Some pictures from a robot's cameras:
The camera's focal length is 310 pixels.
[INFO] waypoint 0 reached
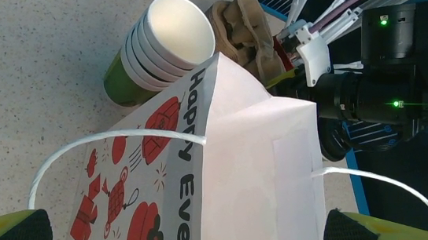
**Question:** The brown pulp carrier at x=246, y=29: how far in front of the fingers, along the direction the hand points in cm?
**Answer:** about 42.0 cm

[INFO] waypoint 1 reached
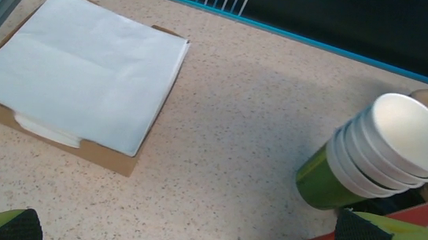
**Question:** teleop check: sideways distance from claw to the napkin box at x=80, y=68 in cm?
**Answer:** left 13.3 cm

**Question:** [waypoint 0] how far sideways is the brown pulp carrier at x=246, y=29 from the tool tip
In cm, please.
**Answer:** right 9.0 cm

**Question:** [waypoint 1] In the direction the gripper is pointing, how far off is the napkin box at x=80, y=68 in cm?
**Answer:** about 29.0 cm

